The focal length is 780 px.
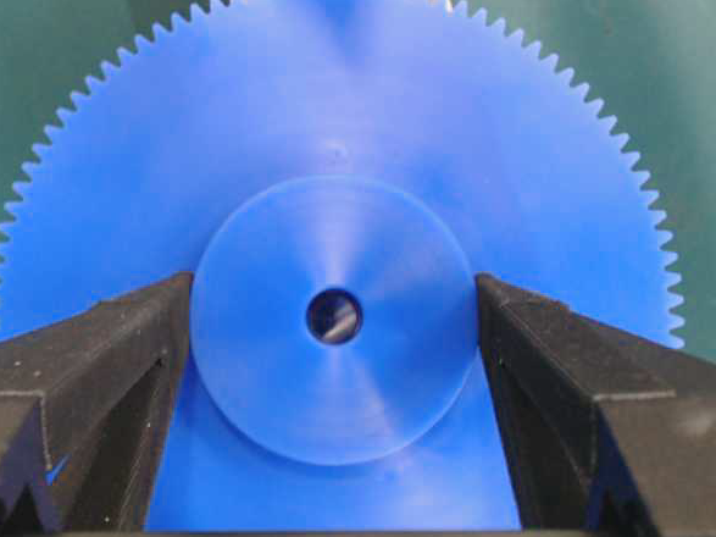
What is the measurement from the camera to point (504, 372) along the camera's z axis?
14.4 cm

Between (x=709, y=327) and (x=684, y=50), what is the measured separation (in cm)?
9.1

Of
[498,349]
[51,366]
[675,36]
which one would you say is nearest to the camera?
[51,366]

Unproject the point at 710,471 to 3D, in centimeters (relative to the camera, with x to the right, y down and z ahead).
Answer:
(4.0, 2.3, 8.9)

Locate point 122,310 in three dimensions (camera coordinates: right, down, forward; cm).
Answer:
(-4.2, 0.7, 13.7)

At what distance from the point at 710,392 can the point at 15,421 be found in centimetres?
8.5

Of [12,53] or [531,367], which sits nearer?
[531,367]

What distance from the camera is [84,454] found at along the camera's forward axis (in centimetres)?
13.2

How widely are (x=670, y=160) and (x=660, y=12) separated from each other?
48mm

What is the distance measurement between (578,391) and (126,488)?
0.250ft

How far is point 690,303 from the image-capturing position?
0.844 feet

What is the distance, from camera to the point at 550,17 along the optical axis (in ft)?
0.84

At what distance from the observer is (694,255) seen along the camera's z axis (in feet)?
0.84

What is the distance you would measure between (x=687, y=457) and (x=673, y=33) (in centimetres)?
19.8

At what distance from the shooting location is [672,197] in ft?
0.84

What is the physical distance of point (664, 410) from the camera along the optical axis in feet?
0.30

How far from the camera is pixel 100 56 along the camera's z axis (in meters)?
0.29

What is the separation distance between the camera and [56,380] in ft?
0.34

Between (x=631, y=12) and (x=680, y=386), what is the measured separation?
18.9cm

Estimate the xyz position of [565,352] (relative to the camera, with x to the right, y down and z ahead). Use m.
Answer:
(0.030, 0.012, 0.114)

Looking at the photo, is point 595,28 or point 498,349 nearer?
point 498,349

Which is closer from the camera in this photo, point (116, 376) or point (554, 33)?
point (116, 376)

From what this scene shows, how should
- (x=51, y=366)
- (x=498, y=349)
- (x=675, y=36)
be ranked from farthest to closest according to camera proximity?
(x=675, y=36) > (x=498, y=349) > (x=51, y=366)
